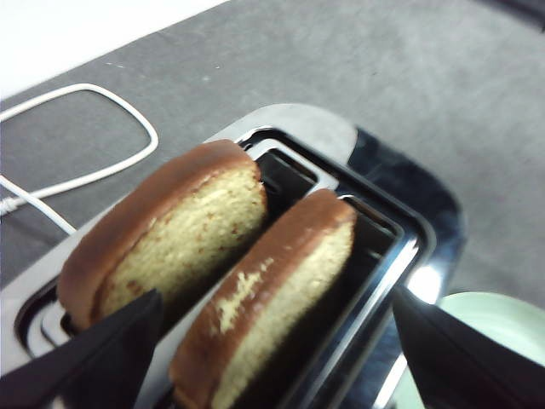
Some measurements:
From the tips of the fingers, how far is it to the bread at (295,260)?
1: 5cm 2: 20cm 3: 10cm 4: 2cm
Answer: 4
